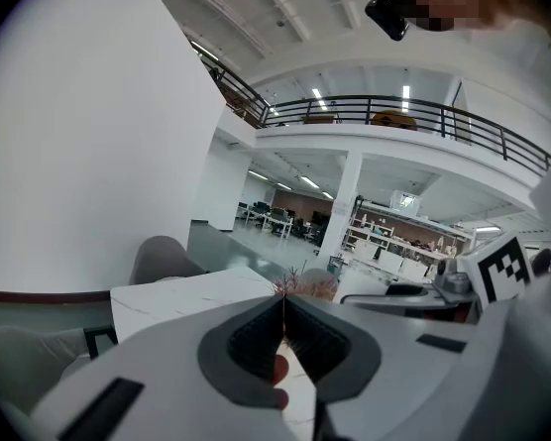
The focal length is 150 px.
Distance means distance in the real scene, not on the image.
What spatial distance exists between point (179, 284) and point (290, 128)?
3.184 m

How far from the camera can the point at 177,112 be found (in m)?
0.921

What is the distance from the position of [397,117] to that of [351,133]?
1.116m

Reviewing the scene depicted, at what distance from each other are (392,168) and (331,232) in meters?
1.899

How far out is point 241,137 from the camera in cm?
316.3

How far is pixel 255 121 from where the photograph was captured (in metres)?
3.541

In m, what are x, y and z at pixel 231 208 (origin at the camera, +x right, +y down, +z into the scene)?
(-1.479, -0.399, 4.909)

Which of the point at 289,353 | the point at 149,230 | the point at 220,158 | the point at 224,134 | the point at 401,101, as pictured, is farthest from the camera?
the point at 220,158

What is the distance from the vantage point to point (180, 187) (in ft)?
3.817

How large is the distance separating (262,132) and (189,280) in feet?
11.742

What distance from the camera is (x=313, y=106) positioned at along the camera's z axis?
2823 millimetres

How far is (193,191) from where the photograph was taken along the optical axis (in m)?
1.284

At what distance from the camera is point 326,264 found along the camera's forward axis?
222.1cm

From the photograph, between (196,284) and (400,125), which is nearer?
(196,284)

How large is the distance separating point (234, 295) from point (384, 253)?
2.263 meters

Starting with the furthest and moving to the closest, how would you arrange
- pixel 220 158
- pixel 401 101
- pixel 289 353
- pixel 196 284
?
pixel 220 158 > pixel 401 101 > pixel 196 284 > pixel 289 353

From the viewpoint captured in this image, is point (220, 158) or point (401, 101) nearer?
point (401, 101)

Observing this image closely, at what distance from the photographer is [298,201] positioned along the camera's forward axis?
531.6 cm

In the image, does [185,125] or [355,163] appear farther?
[355,163]

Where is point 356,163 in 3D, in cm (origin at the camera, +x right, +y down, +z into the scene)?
(126.3, -91.0, 208.4)

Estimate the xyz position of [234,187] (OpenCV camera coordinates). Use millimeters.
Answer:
(-1354, -1074, 4776)

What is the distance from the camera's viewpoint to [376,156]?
194.1cm

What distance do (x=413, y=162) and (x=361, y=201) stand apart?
99.6 centimetres
